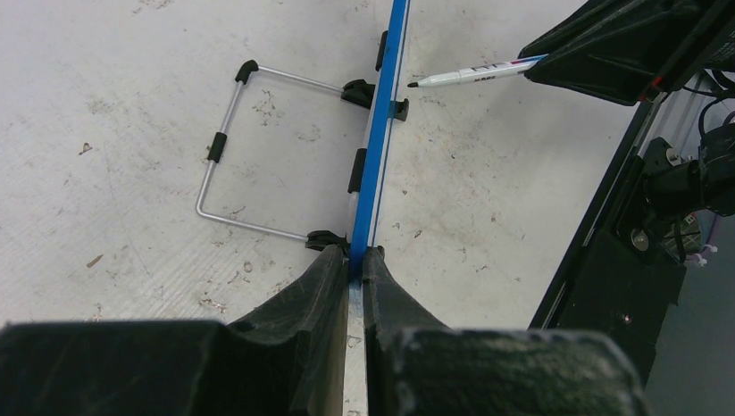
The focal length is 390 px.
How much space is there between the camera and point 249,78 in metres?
0.37

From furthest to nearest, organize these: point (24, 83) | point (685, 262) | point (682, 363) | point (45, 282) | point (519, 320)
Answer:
point (685, 262)
point (682, 363)
point (519, 320)
point (24, 83)
point (45, 282)

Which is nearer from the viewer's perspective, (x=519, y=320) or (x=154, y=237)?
(x=154, y=237)

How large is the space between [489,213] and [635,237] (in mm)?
212

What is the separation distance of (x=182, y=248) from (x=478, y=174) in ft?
1.00

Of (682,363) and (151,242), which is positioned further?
(682,363)

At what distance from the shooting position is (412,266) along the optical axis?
375 mm

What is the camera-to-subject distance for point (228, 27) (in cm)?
38.1

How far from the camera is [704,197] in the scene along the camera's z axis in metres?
0.43

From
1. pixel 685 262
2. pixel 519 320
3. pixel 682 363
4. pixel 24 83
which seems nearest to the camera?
pixel 24 83

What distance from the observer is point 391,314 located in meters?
0.08

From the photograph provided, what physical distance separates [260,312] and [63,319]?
282 mm

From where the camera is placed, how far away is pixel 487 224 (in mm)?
417

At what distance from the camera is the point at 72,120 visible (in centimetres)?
31.3

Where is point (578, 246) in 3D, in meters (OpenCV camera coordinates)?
(0.250, 0.046, 0.455)

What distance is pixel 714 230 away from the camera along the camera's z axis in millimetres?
544

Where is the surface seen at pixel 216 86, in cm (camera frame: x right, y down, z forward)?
(-14.1, -11.4, 36.1)

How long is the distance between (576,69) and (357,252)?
0.721 ft

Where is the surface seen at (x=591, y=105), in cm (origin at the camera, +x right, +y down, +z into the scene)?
(30.8, -14.0, 52.7)

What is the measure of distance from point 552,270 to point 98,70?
1.604ft

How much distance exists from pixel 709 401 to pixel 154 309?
615mm

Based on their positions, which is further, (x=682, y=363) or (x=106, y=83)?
(x=682, y=363)

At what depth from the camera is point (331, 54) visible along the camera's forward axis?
0.41m
